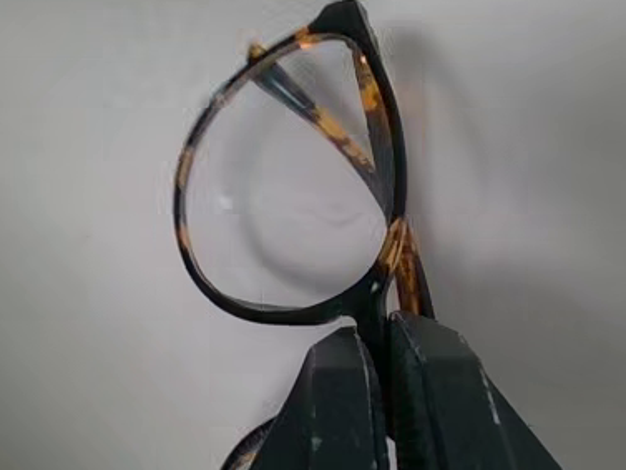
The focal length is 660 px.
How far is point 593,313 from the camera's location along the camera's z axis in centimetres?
11.6

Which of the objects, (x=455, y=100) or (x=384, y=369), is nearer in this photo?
(x=384, y=369)

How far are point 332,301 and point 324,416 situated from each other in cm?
3.9

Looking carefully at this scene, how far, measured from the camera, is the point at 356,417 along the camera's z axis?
0.227ft

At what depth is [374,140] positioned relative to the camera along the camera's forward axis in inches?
5.31

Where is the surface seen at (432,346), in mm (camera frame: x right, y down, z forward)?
(15, 14, 80)

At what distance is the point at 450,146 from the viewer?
0.434 ft

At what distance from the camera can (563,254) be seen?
0.397 feet

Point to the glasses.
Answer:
(291, 203)

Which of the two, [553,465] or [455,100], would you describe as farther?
[455,100]

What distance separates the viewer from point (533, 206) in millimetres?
125

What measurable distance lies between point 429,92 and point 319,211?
0.109 feet

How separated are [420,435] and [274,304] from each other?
0.210ft

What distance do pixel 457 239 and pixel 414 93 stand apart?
0.033 m

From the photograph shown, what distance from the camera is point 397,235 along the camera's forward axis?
0.109 metres

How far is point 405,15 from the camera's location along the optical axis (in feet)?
0.475

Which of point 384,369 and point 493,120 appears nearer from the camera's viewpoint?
point 384,369

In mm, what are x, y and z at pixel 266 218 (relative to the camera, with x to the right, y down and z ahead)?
(-10, -3, 136)
